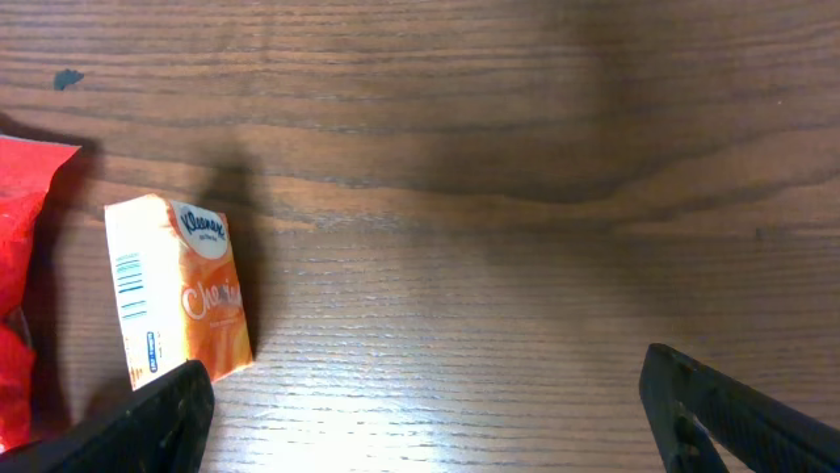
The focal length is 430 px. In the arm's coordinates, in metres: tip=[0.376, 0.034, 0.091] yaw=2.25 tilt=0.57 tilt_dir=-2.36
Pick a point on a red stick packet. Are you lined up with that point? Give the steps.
Red stick packet: at (30, 158)
Going straight down, the gripper lands at: (432, 341)
Gap right in the image ~ -0.184 m
Gap up in the image ~ 0.082 m
Image right, in the arm's axes = (cos(yaw), sin(yaw)) = (cos(2.25), sin(2.25)) = (-0.628, 0.778)
Image up, in the arm's axes = (-sin(yaw), cos(yaw)) = (-0.778, -0.628)
Move = gap right * image right + gap up * image up = -0.184 * (-0.628, 0.778) + 0.082 * (-0.778, -0.628) = (0.052, -0.195) m
Goal = tip + move = (0.376, 0.034) + (0.052, -0.195) = (0.428, -0.161) m
Length of the move = sqrt(0.052**2 + (-0.195)**2) = 0.202 m
Lined up (within 0.02 m)? 0.202 >= 0.02, so no
